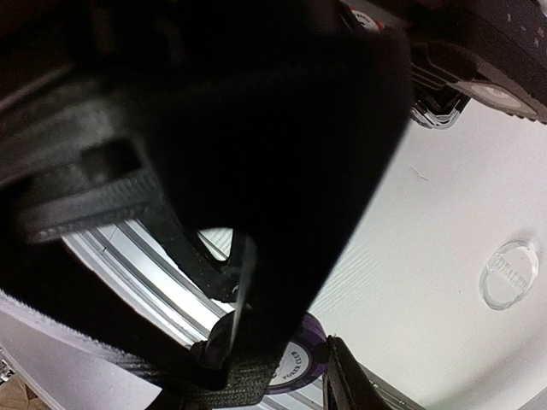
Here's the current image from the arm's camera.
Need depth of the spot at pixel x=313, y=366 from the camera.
Looks like 8.4 cm.
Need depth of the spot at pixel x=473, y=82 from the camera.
Looks like 5.9 cm.
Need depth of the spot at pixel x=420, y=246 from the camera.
Looks like 20.2 cm.
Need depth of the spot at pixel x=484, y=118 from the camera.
Looks like 16.8 cm.
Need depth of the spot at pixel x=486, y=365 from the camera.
Looks like 21.9 cm.
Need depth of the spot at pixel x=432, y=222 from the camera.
Looks like 19.6 cm.
